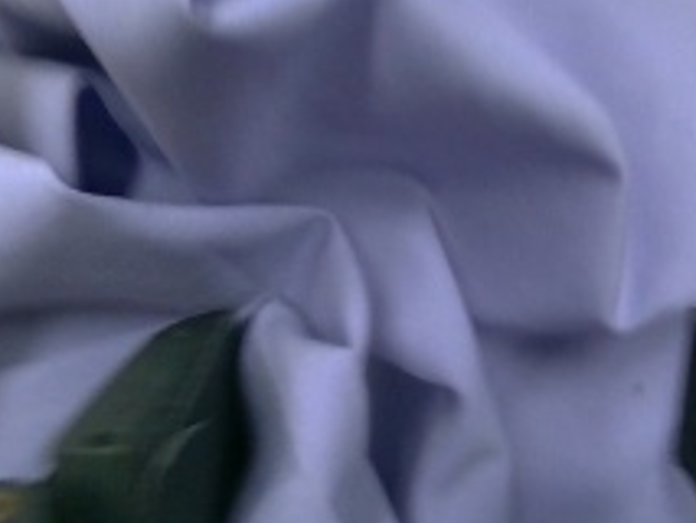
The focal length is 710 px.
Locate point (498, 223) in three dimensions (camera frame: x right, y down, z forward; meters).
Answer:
(0.021, -0.005, 0.096)

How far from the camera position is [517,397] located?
3.66 inches

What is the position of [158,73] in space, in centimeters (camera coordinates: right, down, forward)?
(-2.3, -2.3, 9.1)

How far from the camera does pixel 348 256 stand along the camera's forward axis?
9.7 cm

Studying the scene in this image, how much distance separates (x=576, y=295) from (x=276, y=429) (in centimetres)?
4.4

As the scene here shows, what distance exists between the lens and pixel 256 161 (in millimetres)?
98

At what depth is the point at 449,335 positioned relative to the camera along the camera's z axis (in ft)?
0.309

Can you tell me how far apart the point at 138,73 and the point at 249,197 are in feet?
0.070

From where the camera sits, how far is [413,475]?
0.295 feet

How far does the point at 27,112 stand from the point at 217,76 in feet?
0.090

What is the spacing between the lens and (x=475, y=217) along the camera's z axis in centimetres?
9.7

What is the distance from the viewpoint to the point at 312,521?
8.1 centimetres

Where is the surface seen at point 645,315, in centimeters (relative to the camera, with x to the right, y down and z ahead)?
(4.1, 0.7, 9.5)

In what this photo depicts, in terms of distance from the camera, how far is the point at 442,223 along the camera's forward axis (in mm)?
98

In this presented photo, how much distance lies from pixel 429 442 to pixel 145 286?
0.045m

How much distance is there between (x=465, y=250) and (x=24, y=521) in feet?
0.204

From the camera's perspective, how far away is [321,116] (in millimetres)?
94
